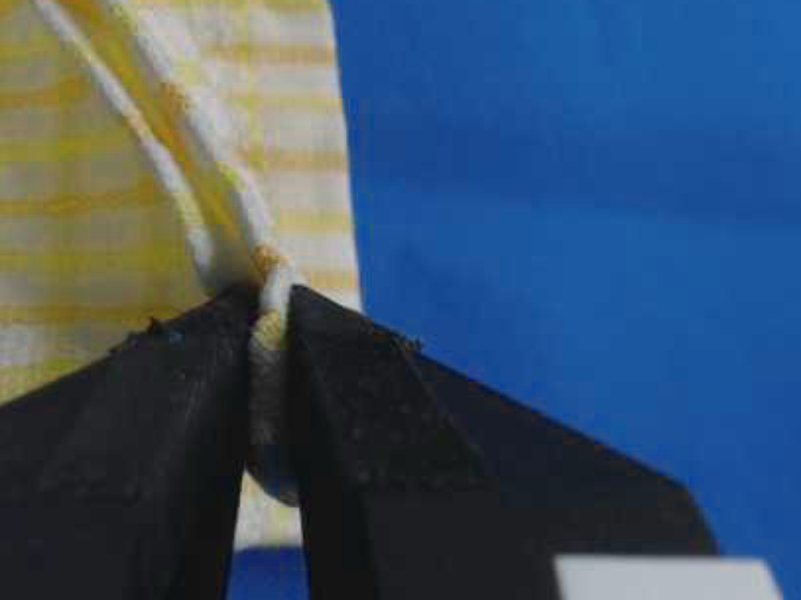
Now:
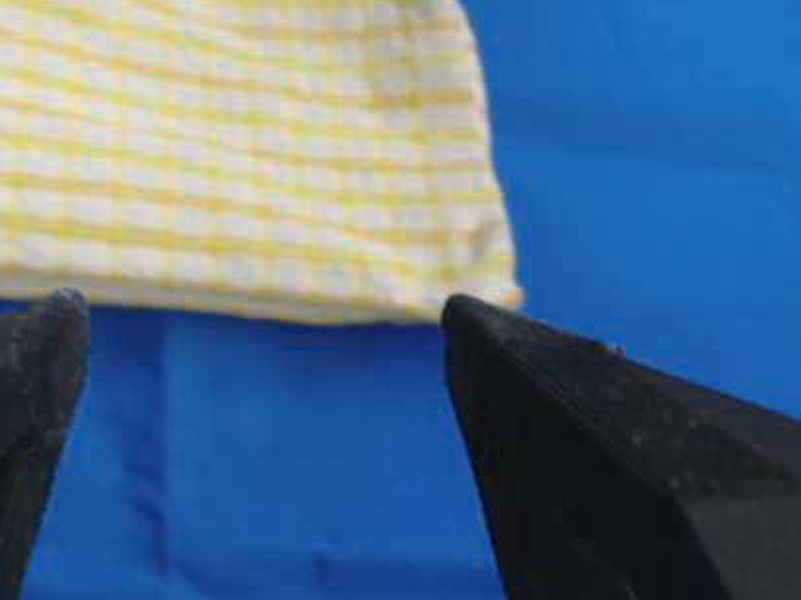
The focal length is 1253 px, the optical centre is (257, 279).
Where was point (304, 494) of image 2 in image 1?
out of view
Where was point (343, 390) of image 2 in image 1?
out of view
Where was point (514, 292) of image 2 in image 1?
hidden
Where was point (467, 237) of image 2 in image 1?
hidden
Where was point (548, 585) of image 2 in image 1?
on the gripper
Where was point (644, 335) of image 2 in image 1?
hidden
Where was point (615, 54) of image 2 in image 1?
[582, 45]
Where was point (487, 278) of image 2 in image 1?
hidden
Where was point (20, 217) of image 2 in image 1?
out of view
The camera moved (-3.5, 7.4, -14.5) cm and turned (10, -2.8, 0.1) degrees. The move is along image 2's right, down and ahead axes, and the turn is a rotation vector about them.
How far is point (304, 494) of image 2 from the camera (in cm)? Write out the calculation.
In image 1: out of view, so can't triangulate
Depth by eye ≈ 31.9 cm
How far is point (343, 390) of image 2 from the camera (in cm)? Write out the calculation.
In image 1: out of view, so can't triangulate
Depth by eye ≈ 33.8 cm
